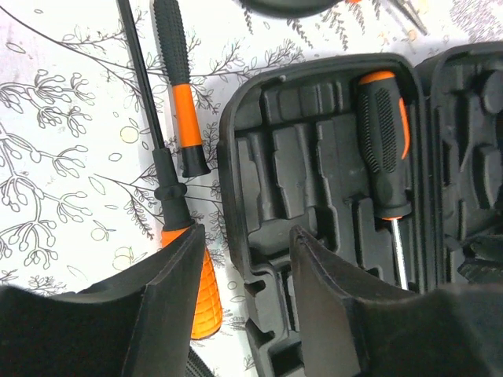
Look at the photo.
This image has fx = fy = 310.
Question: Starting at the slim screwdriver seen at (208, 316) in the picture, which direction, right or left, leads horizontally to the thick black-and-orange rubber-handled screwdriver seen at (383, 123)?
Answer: right

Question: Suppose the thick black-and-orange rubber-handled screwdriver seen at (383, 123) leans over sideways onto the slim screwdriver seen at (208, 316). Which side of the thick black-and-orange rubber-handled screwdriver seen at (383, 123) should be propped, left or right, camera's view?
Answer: left

